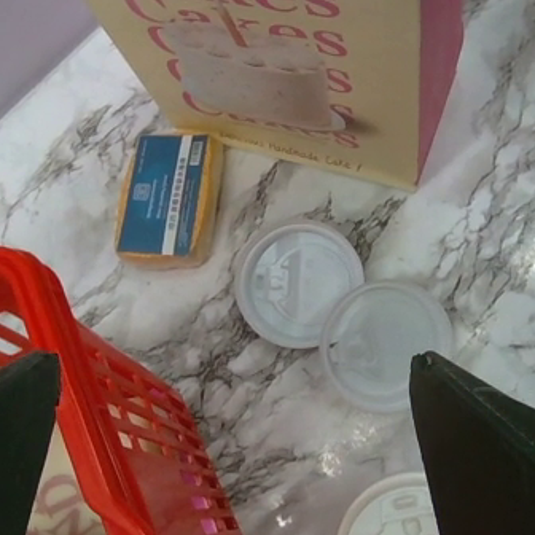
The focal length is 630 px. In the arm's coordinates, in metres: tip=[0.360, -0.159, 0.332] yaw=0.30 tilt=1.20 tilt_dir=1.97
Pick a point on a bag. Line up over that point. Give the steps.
Bag: pixel (277, 21)
Where the gripper would land: (356, 444)
Error right in the picture ≈ -0.014 m
Error up in the picture ≈ 0.203 m
Picture right, in the arm's axes = (cos(yaw), sin(yaw)) = (cos(0.30), sin(0.30)) = (0.955, 0.296)
Picture up, in the arm's axes = (-sin(yaw), cos(yaw)) = (-0.296, 0.955)
Move = error right × picture right + error up × picture up = -0.014 × (0.955, 0.296) + 0.203 × (-0.296, 0.955) = (-0.073, 0.190) m
New position = tip + move = (0.360, -0.159) + (-0.073, 0.190) = (0.287, 0.031) m
Distance to move = √((-0.073)² + 0.190²) = 0.204 m
Lined up before moving (within 0.02 m)? 0.204 ≥ 0.02, so no
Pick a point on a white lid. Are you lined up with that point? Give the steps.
White lid: pixel (384, 324)
Where the gripper would land: (356, 444)
Error right in the picture ≈ 0.025 m
Error up in the picture ≈ 0.078 m
Picture right, in the arm's axes = (cos(yaw), sin(yaw)) = (cos(0.30), sin(0.30)) = (0.955, 0.296)
Picture up, in the arm's axes = (-sin(yaw), cos(yaw)) = (-0.296, 0.955)
Move = error right × picture right + error up × picture up = 0.025 × (0.955, 0.296) + 0.078 × (-0.296, 0.955) = (0.001, 0.082) m
New position = tip + move = (0.360, -0.159) + (0.001, 0.082) = (0.361, -0.077) m
Distance to move = √(0.001² + 0.082²) = 0.082 m
Lined up (within 0.02 m)? 0.082 ≥ 0.02, so no
